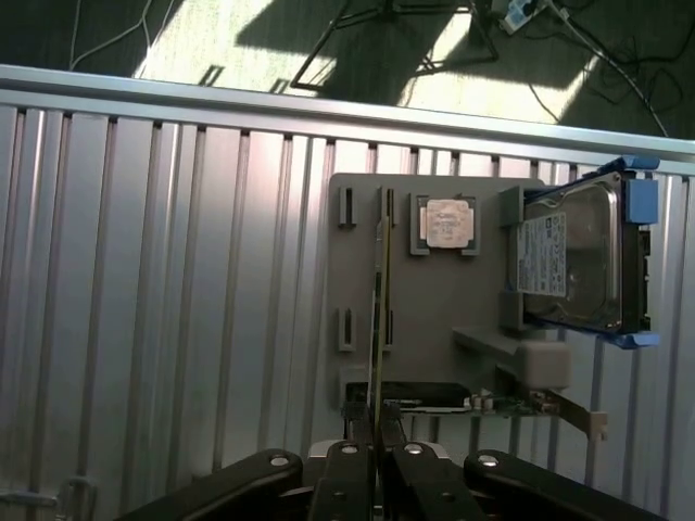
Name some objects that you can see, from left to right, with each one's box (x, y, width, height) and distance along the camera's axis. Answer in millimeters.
- gray plastic tray: [327, 174, 216, 228], 397 mm
- square CPU chip: [424, 199, 51, 50], 386 mm
- silver hard drive: [517, 173, 131, 160], 290 mm

